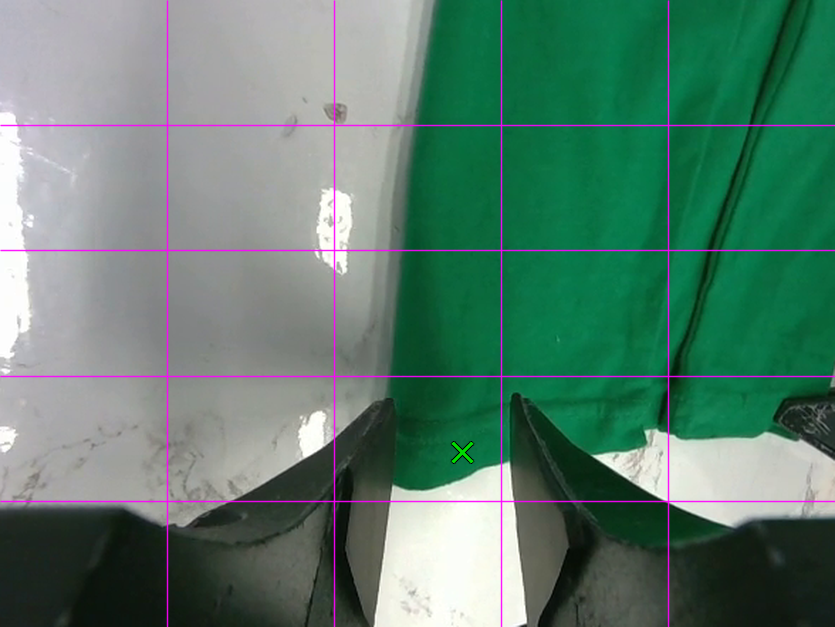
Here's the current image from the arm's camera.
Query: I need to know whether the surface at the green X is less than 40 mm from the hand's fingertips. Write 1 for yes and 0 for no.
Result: 1
